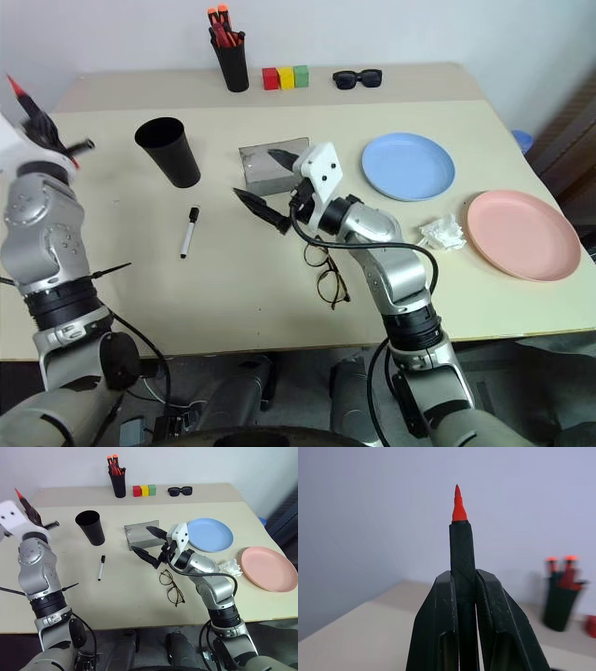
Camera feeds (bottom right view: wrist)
### How far is the spot at pixel (309, 640) located from the red marker at (460, 517)?
A. 39 centimetres
B. 85 centimetres
A

### The red marker at (460, 517) closer than 4.3 centimetres to the lens?
A. Yes
B. No
B

### Please tell me the depth of the spot at pixel (513, 615) as seen from the camera.
A. 6 centimetres
B. 4 centimetres
C. 3 centimetres
D. 2 centimetres
A

### Say the depth of the spot at pixel (457, 644).
A. 3 centimetres
B. 6 centimetres
B

### Which sits further from the lens, the spot at pixel (465, 545) or the spot at pixel (483, 595)?
A. the spot at pixel (483, 595)
B. the spot at pixel (465, 545)
B

